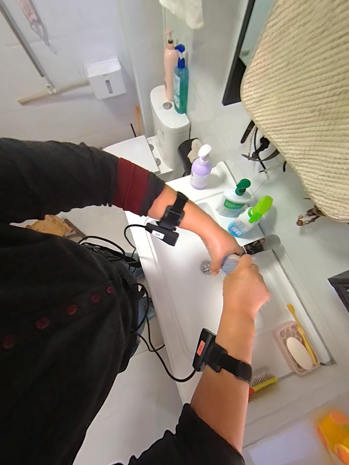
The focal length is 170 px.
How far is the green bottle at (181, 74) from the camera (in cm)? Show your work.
Edge pixels: (182, 44), (180, 114)
Real size ≈ 36.4 cm
Size in the image = √((182 − 180)² + (114 − 44)²) = 70 px
Depth = focal length × real size / size in the image = 170 × 36.4 / 70 = 88.4 cm
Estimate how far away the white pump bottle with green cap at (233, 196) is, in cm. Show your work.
Edge pixels: (245, 178), (226, 217)
Real size ≈ 15.7 cm
Size in the image = √((245 − 226)² + (217 − 178)²) = 43 px
Depth = focal length × real size / size in the image = 170 × 15.7 / 43 = 62.1 cm
